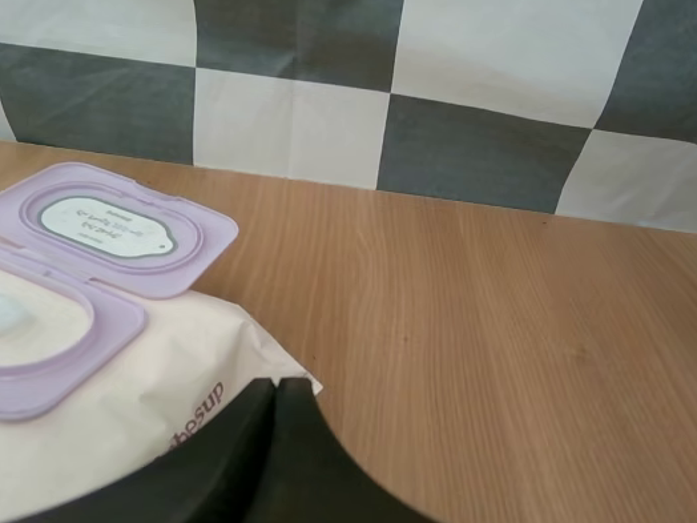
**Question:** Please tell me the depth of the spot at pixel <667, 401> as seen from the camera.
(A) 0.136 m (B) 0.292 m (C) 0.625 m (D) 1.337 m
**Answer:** (B) 0.292 m

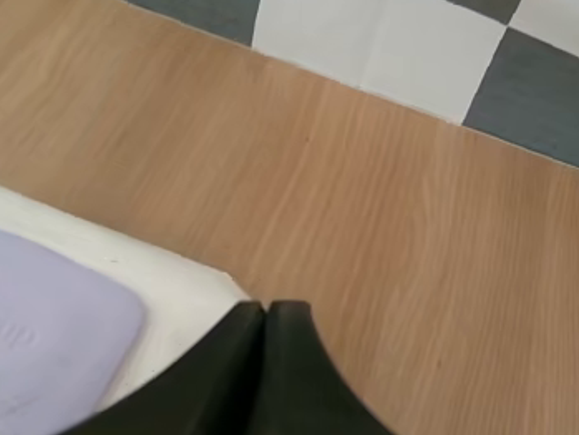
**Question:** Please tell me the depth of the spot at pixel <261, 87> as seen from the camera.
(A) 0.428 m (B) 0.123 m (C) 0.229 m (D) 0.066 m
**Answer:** (A) 0.428 m

